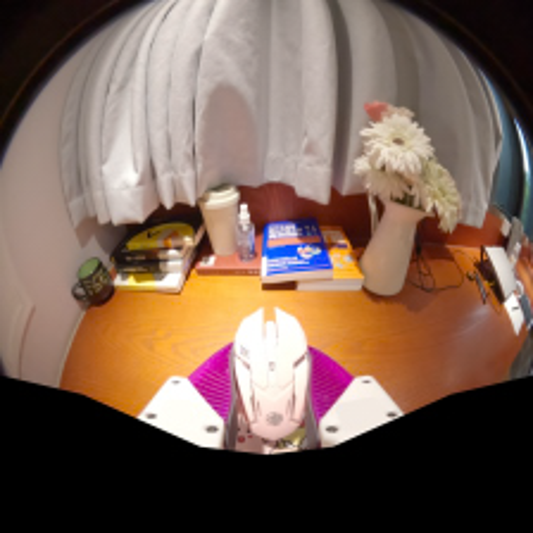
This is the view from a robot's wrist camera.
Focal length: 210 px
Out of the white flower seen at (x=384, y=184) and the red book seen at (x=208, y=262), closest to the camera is the white flower.
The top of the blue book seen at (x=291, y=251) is 61 millimetres above the tabletop.
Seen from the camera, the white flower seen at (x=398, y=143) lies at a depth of 213 millimetres.
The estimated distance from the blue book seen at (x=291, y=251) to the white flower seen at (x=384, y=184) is 248 millimetres.
